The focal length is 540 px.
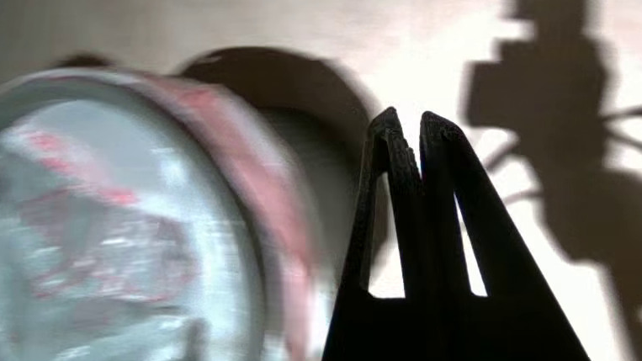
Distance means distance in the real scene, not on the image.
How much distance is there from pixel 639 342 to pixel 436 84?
31.1 centimetres

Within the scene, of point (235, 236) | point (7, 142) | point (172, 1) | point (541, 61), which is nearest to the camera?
point (235, 236)

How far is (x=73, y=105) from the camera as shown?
358mm

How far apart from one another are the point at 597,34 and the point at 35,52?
676 millimetres

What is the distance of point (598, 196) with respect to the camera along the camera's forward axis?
18.91 inches

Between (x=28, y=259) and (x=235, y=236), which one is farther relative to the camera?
(x=28, y=259)

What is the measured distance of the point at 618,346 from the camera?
0.495 metres

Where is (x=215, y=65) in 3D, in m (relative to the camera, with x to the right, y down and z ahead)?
(-0.119, -0.133, 0.627)

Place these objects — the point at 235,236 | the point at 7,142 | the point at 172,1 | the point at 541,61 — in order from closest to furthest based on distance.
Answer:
the point at 235,236, the point at 7,142, the point at 541,61, the point at 172,1

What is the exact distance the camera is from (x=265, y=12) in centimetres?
59.2

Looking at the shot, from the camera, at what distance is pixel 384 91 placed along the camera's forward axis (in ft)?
1.802

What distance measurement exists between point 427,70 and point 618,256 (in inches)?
9.94

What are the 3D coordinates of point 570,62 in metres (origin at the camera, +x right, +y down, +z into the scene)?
(0.230, -0.108, 0.471)

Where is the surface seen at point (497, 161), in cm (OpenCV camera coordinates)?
(17.3, -1.9, 51.4)

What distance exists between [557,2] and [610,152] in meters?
0.146

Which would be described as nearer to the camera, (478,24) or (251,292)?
(251,292)

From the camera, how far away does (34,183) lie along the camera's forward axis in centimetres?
41.0

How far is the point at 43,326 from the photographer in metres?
0.428

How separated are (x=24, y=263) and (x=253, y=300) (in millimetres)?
201

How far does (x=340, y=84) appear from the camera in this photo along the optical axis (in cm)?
56.8

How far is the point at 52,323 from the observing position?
0.428 meters

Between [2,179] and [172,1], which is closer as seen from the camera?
[2,179]

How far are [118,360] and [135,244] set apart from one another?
0.083 meters
